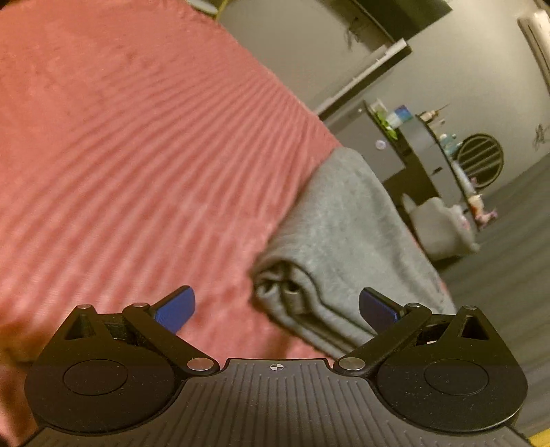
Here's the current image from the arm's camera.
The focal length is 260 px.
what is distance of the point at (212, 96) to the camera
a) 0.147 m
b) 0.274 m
b
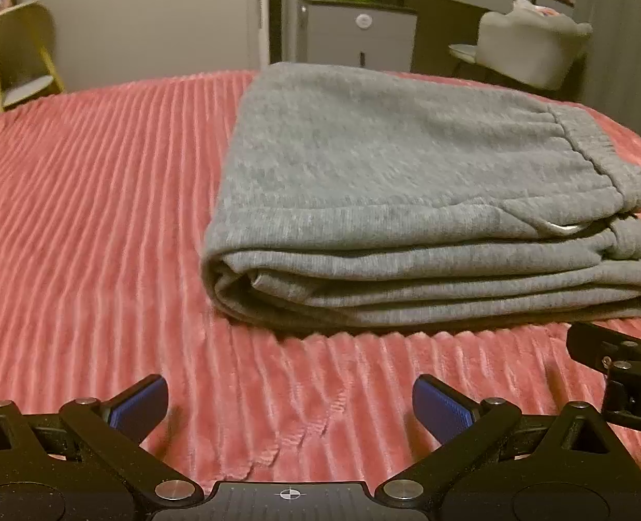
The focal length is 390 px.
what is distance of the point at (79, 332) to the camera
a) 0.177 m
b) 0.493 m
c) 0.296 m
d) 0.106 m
a
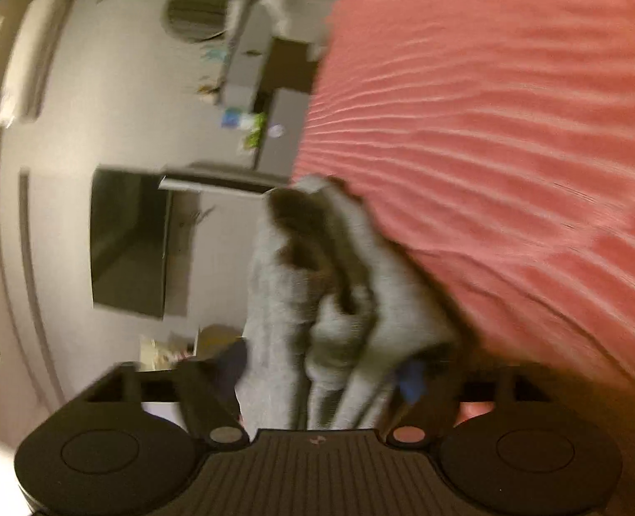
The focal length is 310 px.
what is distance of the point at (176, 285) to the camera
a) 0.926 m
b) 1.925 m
b
